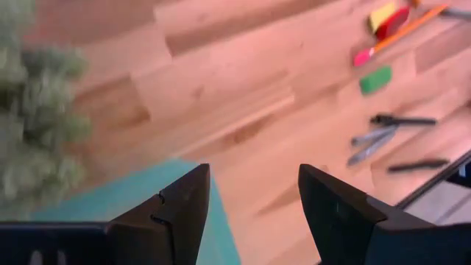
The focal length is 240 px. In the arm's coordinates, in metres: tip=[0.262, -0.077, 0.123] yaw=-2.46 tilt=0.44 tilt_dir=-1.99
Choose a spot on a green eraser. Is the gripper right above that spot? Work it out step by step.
Green eraser: at (377, 79)
Going straight down, the gripper lands at: (193, 134)
Offset right in the picture ≈ 0.247 m
Offset up in the picture ≈ 0.058 m
Picture right, in the arm's axes = (cos(yaw), sin(yaw)) = (cos(-2.46), sin(-2.46)) = (-0.777, -0.630)
Picture up, in the arm's axes = (-sin(yaw), cos(yaw)) = (0.630, -0.777)
Move = offset right * picture right + offset up * picture up = 0.247 * (-0.777, -0.630) + 0.058 * (0.630, -0.777) = (-0.155, -0.201) m
Goal = tip + move = (0.262, -0.077) + (-0.155, -0.201) = (0.107, -0.278) m
Distance to move = sqrt((-0.155)^2 + (-0.201)^2) = 0.254 m
Lined up (within 0.02 m)? 0.254 >= 0.02, so no
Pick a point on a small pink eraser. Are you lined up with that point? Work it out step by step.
Small pink eraser: at (362, 58)
Going straight down, the gripper lands at: (193, 134)
Offset right in the picture ≈ 0.210 m
Offset up in the picture ≈ 0.082 m
Picture right, in the arm's axes = (cos(yaw), sin(yaw)) = (cos(-2.46), sin(-2.46)) = (-0.777, -0.630)
Picture up, in the arm's axes = (-sin(yaw), cos(yaw)) = (0.630, -0.777)
Move = offset right * picture right + offset up * picture up = 0.210 * (-0.777, -0.630) + 0.082 * (0.630, -0.777) = (-0.112, -0.196) m
Goal = tip + move = (0.262, -0.077) + (-0.112, -0.196) = (0.150, -0.273) m
Distance to move = sqrt((-0.112)^2 + (-0.196)^2) = 0.226 m
Lined up (within 0.02 m)? 0.226 >= 0.02, so no
